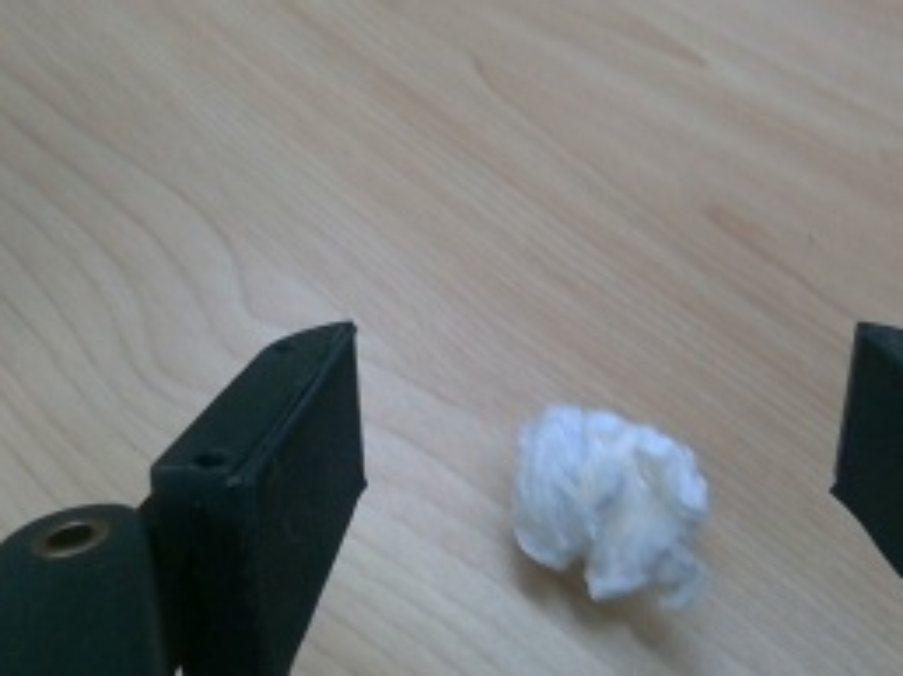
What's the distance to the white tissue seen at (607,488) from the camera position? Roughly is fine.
Close to 0.14 m.
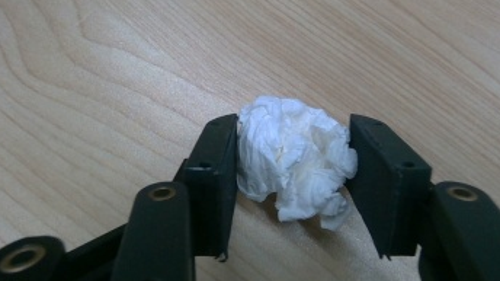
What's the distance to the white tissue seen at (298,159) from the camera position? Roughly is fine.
Close to 0.08 m.
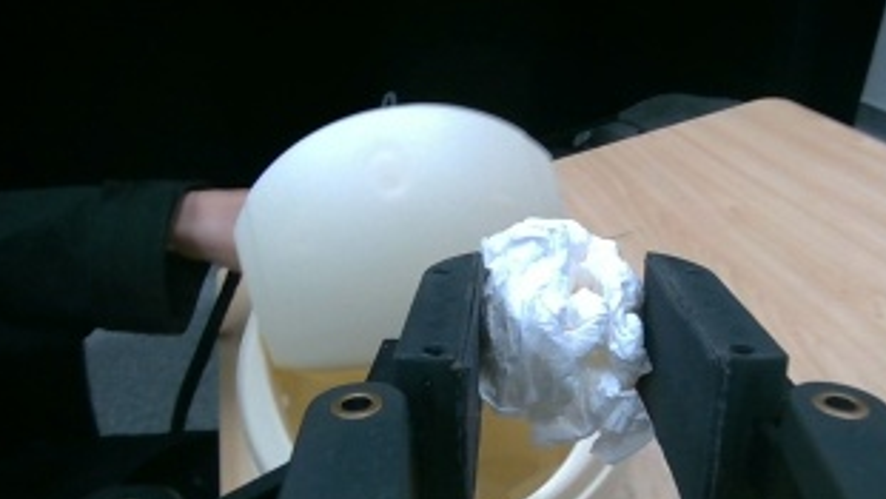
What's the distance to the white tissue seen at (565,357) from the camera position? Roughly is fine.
Close to 0.09 m.
